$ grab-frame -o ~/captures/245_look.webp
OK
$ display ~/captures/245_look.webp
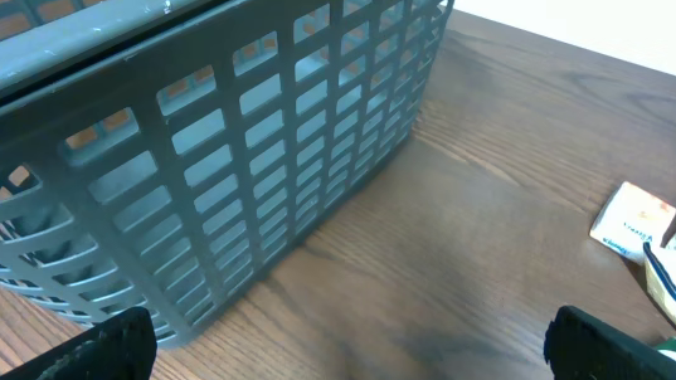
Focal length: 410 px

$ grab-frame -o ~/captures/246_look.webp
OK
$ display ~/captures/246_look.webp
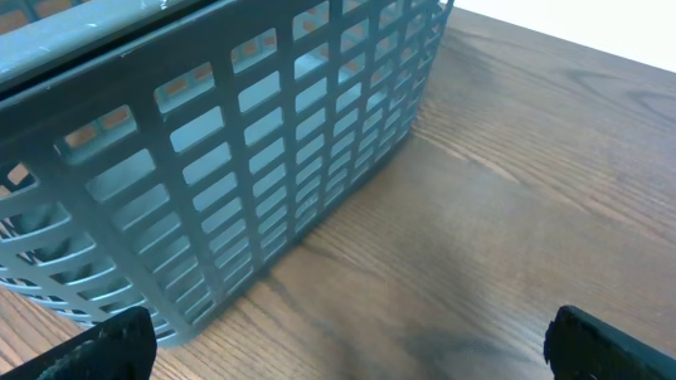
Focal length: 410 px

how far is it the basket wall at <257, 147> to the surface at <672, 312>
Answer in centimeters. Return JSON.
{"result_cm": 37.5}
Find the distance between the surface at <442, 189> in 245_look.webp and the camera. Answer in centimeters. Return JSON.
{"result_cm": 42.7}
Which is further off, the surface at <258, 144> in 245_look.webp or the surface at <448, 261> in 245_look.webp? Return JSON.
{"result": "surface at <448, 261> in 245_look.webp"}
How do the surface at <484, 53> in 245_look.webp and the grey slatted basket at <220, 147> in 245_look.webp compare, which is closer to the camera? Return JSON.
{"result": "grey slatted basket at <220, 147> in 245_look.webp"}
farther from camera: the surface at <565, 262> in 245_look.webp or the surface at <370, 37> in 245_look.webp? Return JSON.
{"result": "surface at <565, 262> in 245_look.webp"}
